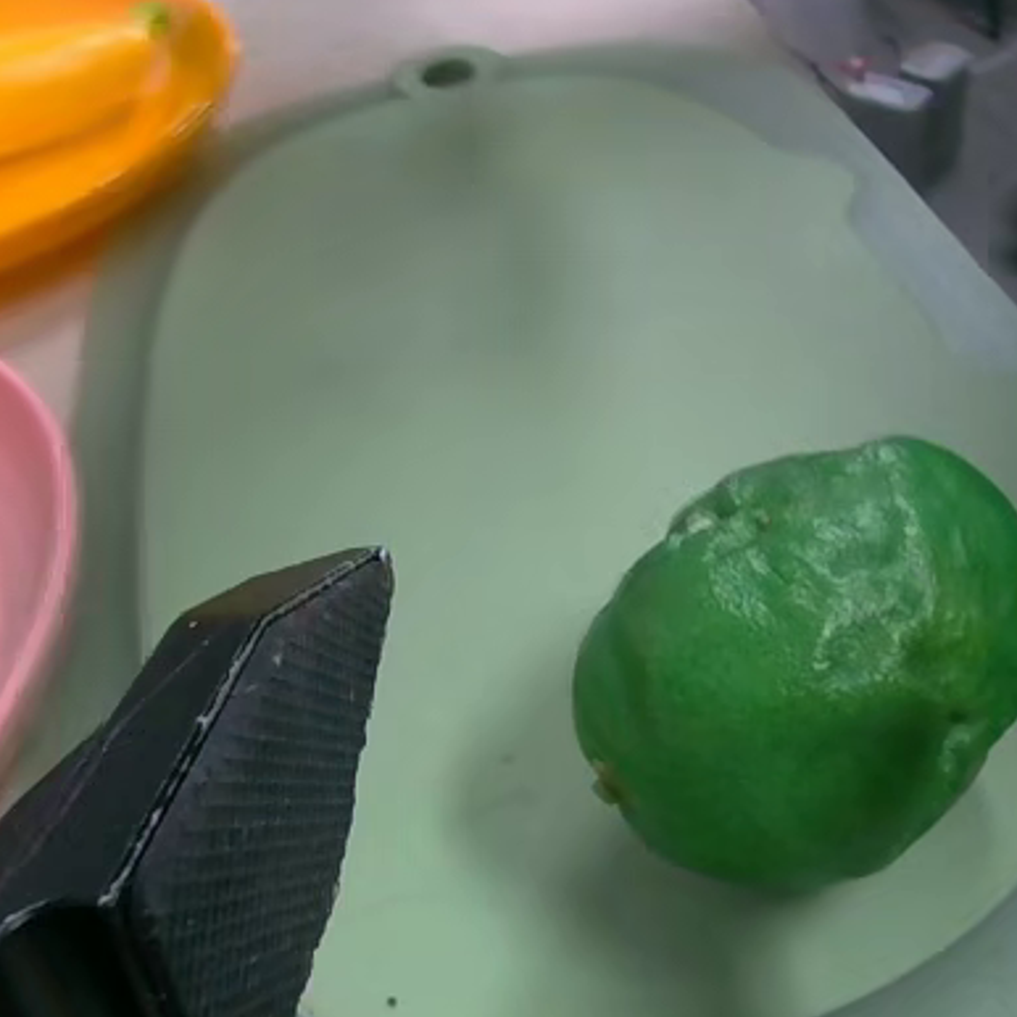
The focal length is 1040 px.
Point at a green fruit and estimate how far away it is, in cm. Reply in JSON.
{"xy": [799, 678], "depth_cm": 11.7}
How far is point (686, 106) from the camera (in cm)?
30.9
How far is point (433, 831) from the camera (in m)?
0.158
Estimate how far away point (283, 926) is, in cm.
7.5
